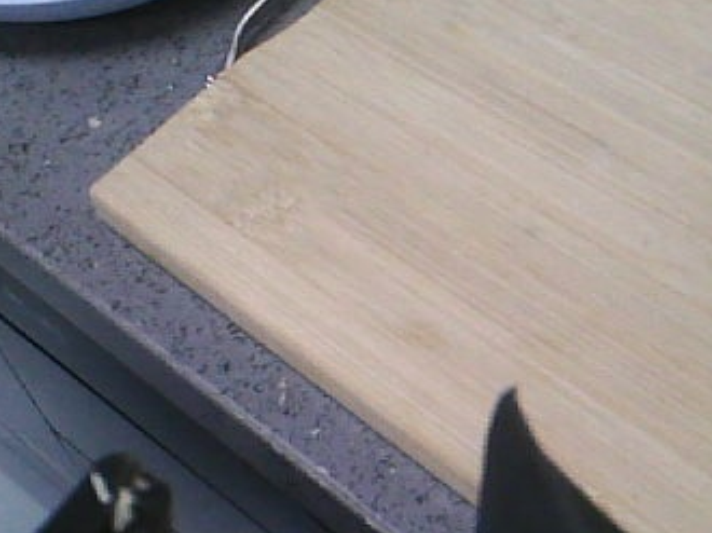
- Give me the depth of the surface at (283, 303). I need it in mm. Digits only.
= 325
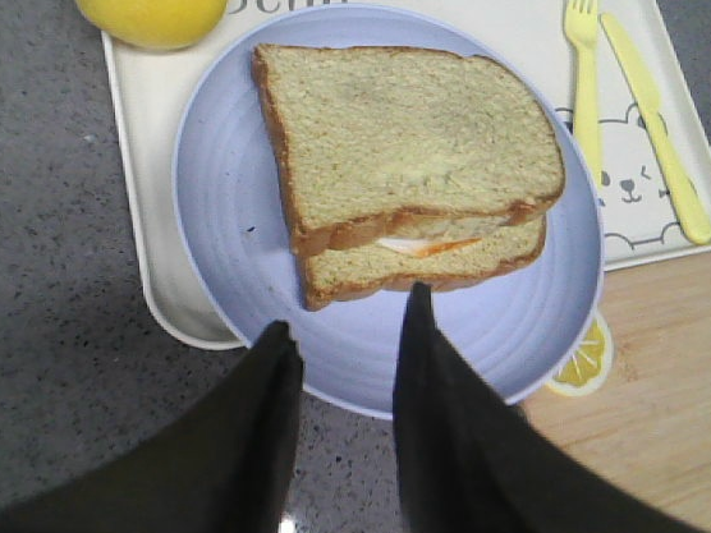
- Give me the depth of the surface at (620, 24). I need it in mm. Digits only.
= 442
